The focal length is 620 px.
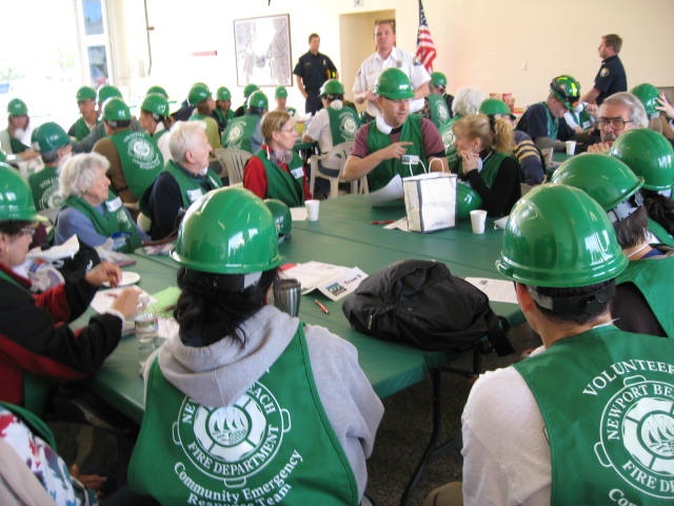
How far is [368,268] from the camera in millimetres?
2781

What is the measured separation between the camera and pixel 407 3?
10219 mm

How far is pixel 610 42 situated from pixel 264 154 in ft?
17.5

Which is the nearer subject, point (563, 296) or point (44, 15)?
point (563, 296)

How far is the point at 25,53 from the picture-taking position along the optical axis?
538 inches

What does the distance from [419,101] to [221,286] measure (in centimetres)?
590

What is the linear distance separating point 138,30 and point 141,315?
14.4 m

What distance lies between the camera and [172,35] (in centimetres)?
1433

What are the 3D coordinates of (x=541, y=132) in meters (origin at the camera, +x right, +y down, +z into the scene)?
(1.86, -1.09, 5.60)

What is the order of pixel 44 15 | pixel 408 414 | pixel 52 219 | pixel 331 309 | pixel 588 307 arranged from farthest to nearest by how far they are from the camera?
pixel 44 15 > pixel 52 219 > pixel 408 414 > pixel 331 309 > pixel 588 307

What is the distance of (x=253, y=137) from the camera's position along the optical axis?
23.2ft

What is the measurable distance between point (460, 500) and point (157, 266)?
1.89m

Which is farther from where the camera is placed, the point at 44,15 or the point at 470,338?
the point at 44,15

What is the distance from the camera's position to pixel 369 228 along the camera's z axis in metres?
3.51

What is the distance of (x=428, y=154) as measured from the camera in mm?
4105

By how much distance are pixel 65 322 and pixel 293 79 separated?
35.7 ft

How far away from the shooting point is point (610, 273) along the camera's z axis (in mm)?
1283

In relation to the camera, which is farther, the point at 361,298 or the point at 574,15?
the point at 574,15

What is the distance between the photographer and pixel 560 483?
1.10 meters

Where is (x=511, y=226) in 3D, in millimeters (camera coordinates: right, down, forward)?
(391, -60, 1386)

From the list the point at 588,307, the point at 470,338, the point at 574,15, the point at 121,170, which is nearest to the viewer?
the point at 588,307

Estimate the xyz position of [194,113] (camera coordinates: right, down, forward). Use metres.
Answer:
(-1.92, -1.87, 8.30)

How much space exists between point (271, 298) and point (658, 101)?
14.3ft
